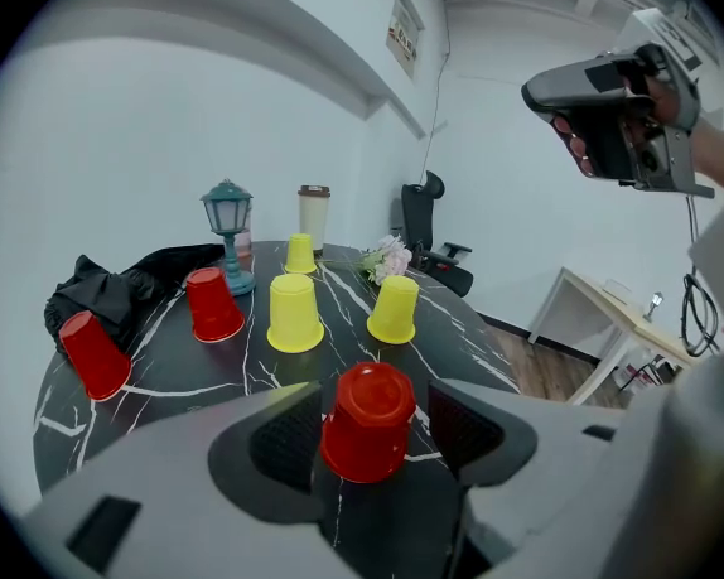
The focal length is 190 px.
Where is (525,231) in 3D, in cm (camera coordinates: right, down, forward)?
(128.0, -46.3, 116.7)

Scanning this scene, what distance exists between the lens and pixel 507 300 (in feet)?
4.661

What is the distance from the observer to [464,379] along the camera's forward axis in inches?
8.02

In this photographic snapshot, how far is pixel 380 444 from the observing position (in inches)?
3.10

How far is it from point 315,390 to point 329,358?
139mm

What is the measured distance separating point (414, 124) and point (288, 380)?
5.244 feet

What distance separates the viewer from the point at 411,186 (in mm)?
1208

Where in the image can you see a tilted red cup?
(95, 355)

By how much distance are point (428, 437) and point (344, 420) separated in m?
0.113

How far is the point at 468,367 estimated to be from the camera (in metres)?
0.222

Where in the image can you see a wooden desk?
[611,310]

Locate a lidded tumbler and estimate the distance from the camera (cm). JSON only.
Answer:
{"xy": [313, 217], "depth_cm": 49.3}

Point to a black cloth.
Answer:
[105, 292]

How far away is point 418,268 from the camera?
4.259ft

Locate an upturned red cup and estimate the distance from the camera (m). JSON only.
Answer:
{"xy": [213, 303], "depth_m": 0.200}

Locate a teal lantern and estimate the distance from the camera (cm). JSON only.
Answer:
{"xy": [226, 230], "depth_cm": 26.2}

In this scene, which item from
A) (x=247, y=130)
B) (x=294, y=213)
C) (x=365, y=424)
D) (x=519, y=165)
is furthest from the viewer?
(x=519, y=165)

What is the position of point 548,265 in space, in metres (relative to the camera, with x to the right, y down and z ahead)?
(1.513, -0.199, 1.149)

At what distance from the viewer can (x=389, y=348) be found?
0.800 feet

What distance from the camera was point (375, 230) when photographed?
1.216 m

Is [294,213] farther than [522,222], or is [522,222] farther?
[522,222]

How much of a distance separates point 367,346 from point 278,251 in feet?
1.396

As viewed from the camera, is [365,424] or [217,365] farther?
[217,365]
